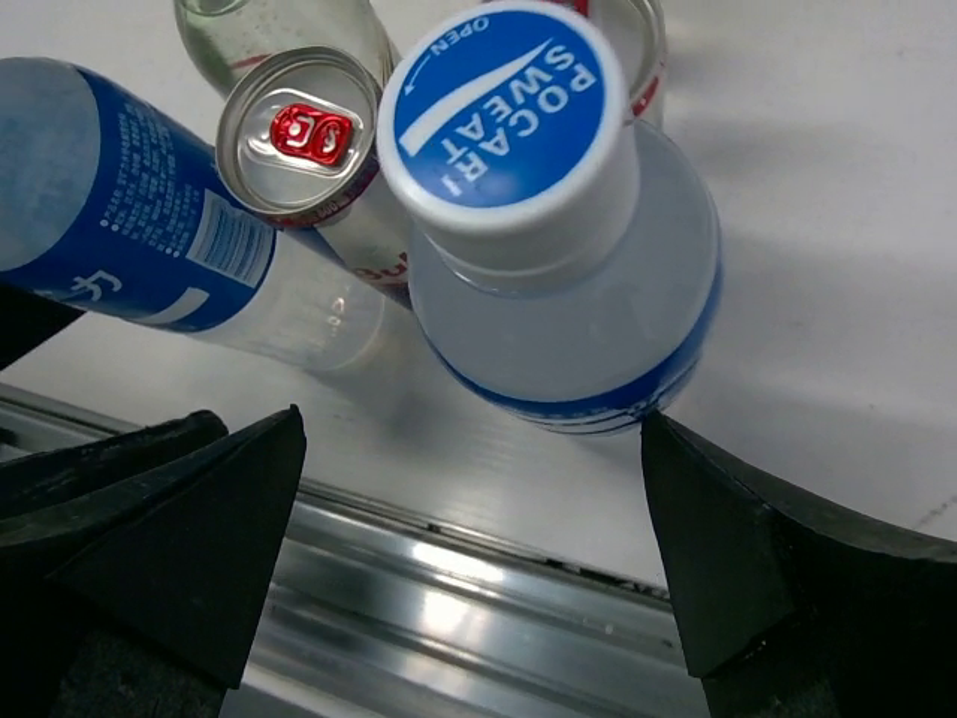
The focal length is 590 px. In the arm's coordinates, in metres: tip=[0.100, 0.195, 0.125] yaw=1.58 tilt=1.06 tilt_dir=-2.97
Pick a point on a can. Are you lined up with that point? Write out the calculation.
Can: pixel (296, 160)
Where the gripper would land if it went straight down: (554, 439)
Gap right in the picture ≈ -0.047 m
Gap up in the picture ≈ 0.073 m
Picture right, in the arm's axes = (cos(yaw), sin(yaw)) = (cos(1.58), sin(1.58)) = (-0.009, 1.000)
Picture up, in the arm's axes = (-sin(yaw), cos(yaw)) = (-1.000, -0.009)
Move = gap right × picture right + gap up × picture up = -0.047 × (-0.009, 1.000) + 0.073 × (-1.000, -0.009) = (-0.073, -0.048) m
New position = tip + move = (0.100, 0.195) + (-0.073, -0.048) = (0.027, 0.147) m
Distance to move = √((-0.073)² + (-0.048)²) = 0.087 m
Lined up (within 0.02 m)? 0.087 ≥ 0.02, so no
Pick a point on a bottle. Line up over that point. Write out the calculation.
Bottle: pixel (121, 223)
Where the gripper would land if it went straight down: (554, 439)
Gap right in the picture ≈ -0.084 m
Gap up in the picture ≈ 0.052 m
Picture right, in the arm's axes = (cos(yaw), sin(yaw)) = (cos(1.58), sin(1.58)) = (-0.009, 1.000)
Picture up, in the arm's axes = (-sin(yaw), cos(yaw)) = (-1.000, -0.009)
Move = gap right × picture right + gap up × picture up = -0.084 × (-0.009, 1.000) + 0.052 × (-1.000, -0.009) = (-0.051, -0.084) m
New position = tip + move = (0.100, 0.195) + (-0.051, -0.084) = (0.049, 0.111) m
Distance to move = √((-0.051)² + (-0.084)²) = 0.098 m
Lined up already (within 0.02 m)? 0.098 ≥ 0.02, so no
